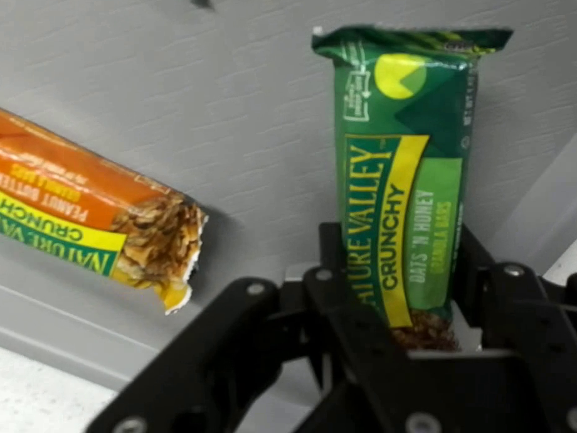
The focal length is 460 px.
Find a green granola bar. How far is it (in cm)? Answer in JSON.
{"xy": [405, 137], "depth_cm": 12.3}
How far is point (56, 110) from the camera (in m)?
0.182
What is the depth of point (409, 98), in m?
0.118
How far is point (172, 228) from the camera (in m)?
0.181
